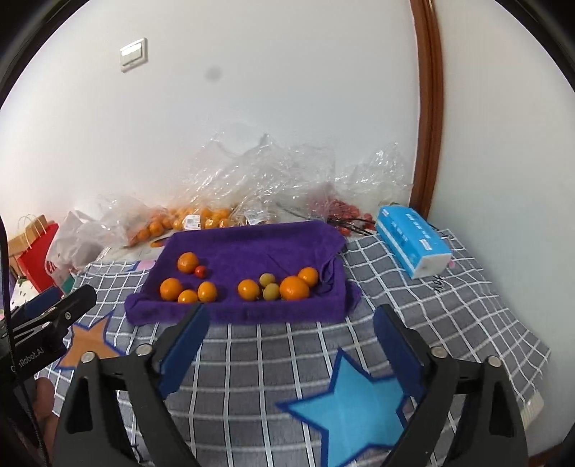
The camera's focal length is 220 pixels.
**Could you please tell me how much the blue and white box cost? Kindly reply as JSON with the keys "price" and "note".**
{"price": null, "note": "The photo doesn't show what the box cost, so I can't tell."}

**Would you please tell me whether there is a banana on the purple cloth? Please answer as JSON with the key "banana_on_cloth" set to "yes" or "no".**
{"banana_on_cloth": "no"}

**Range to the tangerines at pixel (171, 288)? Tell me briefly.**
That's 32.1 cm.

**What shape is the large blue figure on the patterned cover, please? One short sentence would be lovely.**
The large blue figure is a star.

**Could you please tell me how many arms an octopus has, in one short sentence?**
An octopus has eight arms.

